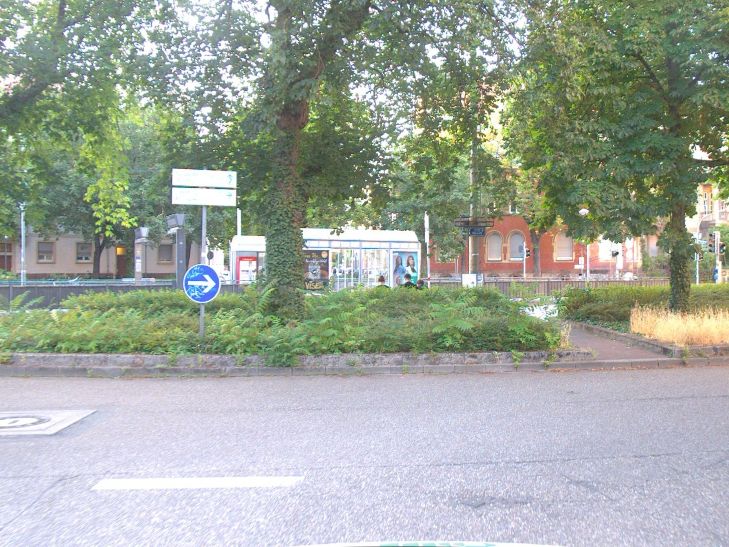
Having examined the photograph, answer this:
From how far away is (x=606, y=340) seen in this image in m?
14.7

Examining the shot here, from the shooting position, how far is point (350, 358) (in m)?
11.5

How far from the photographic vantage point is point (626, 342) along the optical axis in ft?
46.7

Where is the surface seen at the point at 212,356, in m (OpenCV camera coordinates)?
(-2.37, 1.22, 11.56)

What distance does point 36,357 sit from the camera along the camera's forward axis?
11.6 metres

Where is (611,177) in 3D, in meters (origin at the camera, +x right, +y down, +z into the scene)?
(4.81, -1.78, 14.13)

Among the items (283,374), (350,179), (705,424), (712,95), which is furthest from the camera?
(350,179)

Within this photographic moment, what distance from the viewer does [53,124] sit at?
17138mm

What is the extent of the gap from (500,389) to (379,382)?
1.77 metres

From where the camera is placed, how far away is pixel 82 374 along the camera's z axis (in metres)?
11.4

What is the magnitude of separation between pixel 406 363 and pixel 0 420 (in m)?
5.75

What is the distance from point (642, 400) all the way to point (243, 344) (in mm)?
6090

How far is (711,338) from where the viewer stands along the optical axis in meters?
12.9

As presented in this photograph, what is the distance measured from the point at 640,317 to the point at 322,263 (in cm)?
1548

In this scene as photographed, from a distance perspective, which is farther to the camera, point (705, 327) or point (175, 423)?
point (705, 327)

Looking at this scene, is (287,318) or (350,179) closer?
(287,318)

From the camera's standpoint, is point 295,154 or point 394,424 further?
point 295,154

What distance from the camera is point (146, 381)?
35.1 feet

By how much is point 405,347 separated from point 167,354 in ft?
12.3

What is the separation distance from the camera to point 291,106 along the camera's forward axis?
542 inches

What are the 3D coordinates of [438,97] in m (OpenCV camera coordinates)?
(1.43, -3.24, 14.17)

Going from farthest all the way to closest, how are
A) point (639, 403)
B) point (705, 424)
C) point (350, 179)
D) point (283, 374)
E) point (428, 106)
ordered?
point (428, 106) > point (350, 179) > point (283, 374) > point (639, 403) > point (705, 424)

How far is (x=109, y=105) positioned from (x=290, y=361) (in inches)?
307
